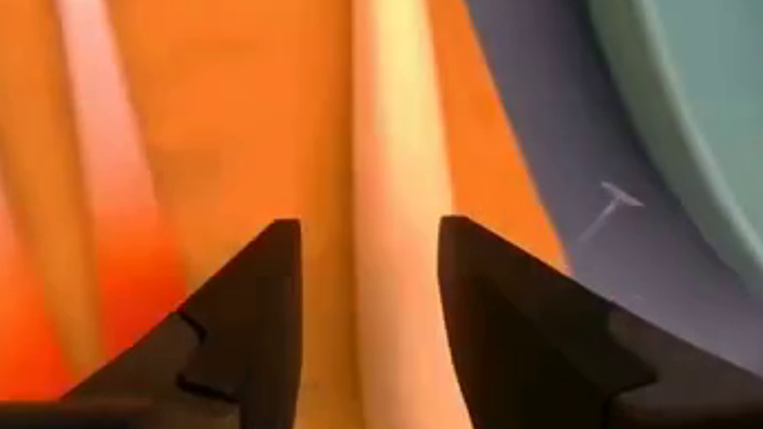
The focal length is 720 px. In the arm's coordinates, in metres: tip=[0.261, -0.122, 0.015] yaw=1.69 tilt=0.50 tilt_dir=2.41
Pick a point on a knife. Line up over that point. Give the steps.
Knife: at (385, 109)
Going straight down, the gripper lands at: (331, 227)
Error right in the image ≈ 0.008 m
Error up in the image ≈ 0.020 m
Image right, in the arm's axes = (cos(yaw), sin(yaw)) = (cos(1.69), sin(1.69)) = (-0.119, 0.993)
Image up, in the arm's axes = (-sin(yaw), cos(yaw)) = (-0.993, -0.119)
Move = error right * image right + error up * image up = 0.008 * (-0.119, 0.993) + 0.020 * (-0.993, -0.119) = (-0.021, 0.006) m
New position = tip + move = (0.261, -0.122) + (-0.021, 0.006) = (0.240, -0.116) m
Length of the move = sqrt((-0.021)^2 + 0.006^2) = 0.022 m
Lined up before moving (within 0.02 m)? 0.022 >= 0.02, so no
